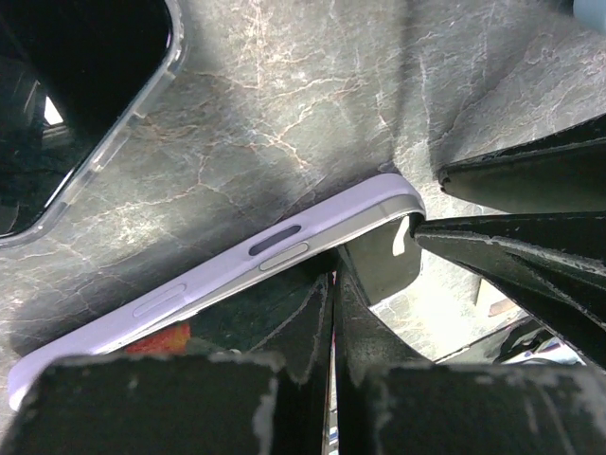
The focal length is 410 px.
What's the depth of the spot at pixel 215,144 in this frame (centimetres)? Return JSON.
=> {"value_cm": 11.1}
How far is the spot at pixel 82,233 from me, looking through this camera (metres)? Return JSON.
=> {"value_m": 0.116}
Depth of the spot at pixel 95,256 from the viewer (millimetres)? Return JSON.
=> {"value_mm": 123}
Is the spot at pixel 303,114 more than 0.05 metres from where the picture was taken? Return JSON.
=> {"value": true}
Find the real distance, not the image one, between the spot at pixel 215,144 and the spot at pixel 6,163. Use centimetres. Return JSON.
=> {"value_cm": 4.5}
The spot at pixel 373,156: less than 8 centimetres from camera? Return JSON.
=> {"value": false}
